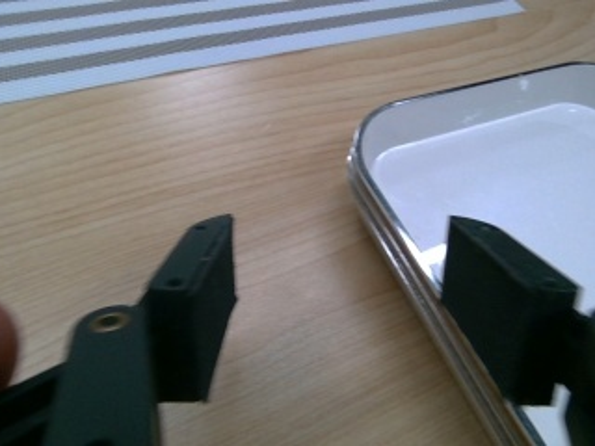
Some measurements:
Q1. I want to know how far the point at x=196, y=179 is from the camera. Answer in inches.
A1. Estimated at 6.4 inches.

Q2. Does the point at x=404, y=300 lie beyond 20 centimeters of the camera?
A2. nope

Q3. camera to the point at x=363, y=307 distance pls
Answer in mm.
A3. 140 millimeters from the camera.

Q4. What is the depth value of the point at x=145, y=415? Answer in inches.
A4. 1.9 inches or so.

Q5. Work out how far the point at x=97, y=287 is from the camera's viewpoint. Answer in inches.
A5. It's about 5.3 inches away.

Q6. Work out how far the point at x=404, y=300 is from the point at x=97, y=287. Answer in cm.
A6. 10.6 centimeters or so.

